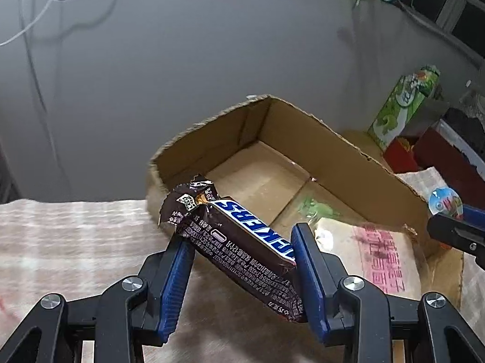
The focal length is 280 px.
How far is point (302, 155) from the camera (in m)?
0.298
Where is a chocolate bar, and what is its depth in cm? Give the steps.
Pixel: (224, 232)
Edge pixels: (224, 273), (263, 223)
Size in the image = √((263 − 224)² + (273 − 223)²) = 63 px
True size ≈ 2.4 cm
Depth = focal length × true size ÷ size in the image = 280 × 2.4 ÷ 63 = 10.7 cm
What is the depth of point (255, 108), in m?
0.278
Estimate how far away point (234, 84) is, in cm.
63.0
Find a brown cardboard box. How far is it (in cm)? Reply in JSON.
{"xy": [265, 151], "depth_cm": 30.9}
